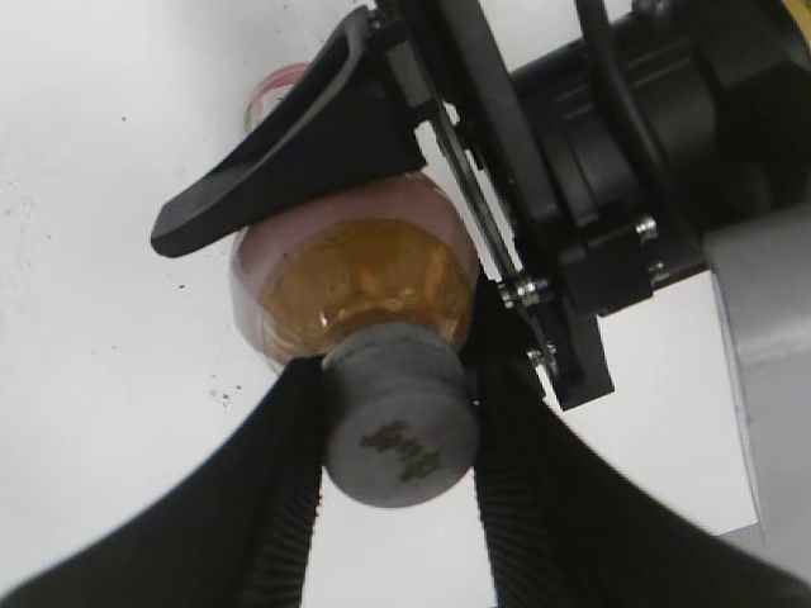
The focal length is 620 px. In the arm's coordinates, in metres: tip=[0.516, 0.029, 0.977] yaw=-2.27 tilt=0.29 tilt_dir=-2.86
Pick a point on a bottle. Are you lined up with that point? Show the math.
Bottle: at (350, 272)
Going straight down, the gripper lands at: (402, 410)
Error right in the picture ≈ -0.004 m
Error up in the picture ≈ 0.017 m
Picture right, in the arm's axes = (cos(yaw), sin(yaw)) = (cos(-2.27), sin(-2.27)) = (-0.644, -0.765)
Picture up, in the arm's axes = (-sin(yaw), cos(yaw)) = (0.765, -0.644)
Move = error right × picture right + error up × picture up = -0.004 × (-0.644, -0.765) + 0.017 × (0.765, -0.644) = (0.016, -0.008) m
New position = tip + move = (0.516, 0.029) + (0.016, -0.008) = (0.532, 0.021) m
Distance to move = √(0.016² + (-0.008)²) = 0.018 m
Lined up (within 0.02 m)? 0.018 < 0.02, so yes
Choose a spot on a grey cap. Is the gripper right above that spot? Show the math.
Grey cap: at (398, 424)
Going straight down, the gripper lands at: (402, 410)
Error right in the picture ≈ -0.004 m
Error up in the picture ≈ 0.012 m, after correcting for the viewing angle (in raw pixels, the point is below the landing spot)
Picture right, in the arm's axes = (cos(yaw), sin(yaw)) = (cos(-2.27), sin(-2.27)) = (-0.644, -0.765)
Picture up, in the arm's axes = (-sin(yaw), cos(yaw)) = (0.765, -0.644)
Move = error right × picture right + error up × picture up = -0.004 × (-0.644, -0.765) + 0.012 × (0.765, -0.644) = (0.012, -0.005) m
New position = tip + move = (0.516, 0.029) + (0.012, -0.005) = (0.528, 0.024) m
Distance to move = √(0.012² + (-0.005)²) = 0.013 m
Lined up (within 0.02 m)? 0.013 < 0.02, so yes
